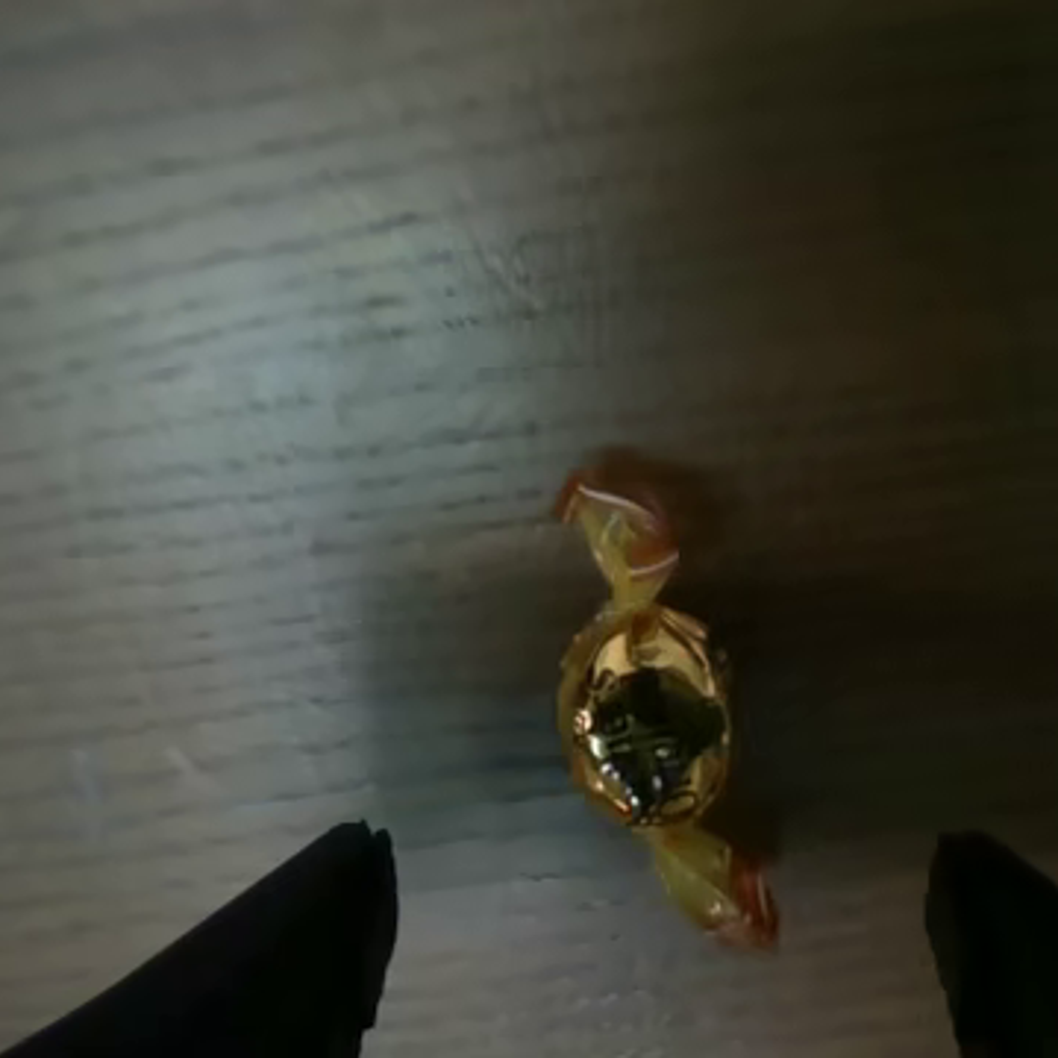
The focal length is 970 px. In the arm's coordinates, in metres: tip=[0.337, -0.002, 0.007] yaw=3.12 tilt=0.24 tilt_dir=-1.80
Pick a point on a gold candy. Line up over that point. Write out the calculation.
Gold candy: pixel (653, 721)
Going straight down, the gripper lands at: (675, 813)
Gap right in the image ≈ -0.002 m
Gap up in the image ≈ 0.010 m
Image right, in the arm's axes = (cos(yaw), sin(yaw)) = (cos(3.12), sin(3.12)) = (-1.000, 0.022)
Image up, in the arm's axes = (-sin(yaw), cos(yaw)) = (-0.022, -1.000)
Move = gap right · image right + gap up · image up = -0.002 · (-1.000, 0.022) + 0.010 · (-0.022, -1.000) = (0.002, -0.010) m
Goal = tip + move = (0.337, -0.002) + (0.002, -0.010) = (0.339, -0.012) m
Length of the move = √(0.002² + (-0.010)²) = 0.010 m
Already lined up (within 0.02 m)? 0.010 < 0.02, so yes
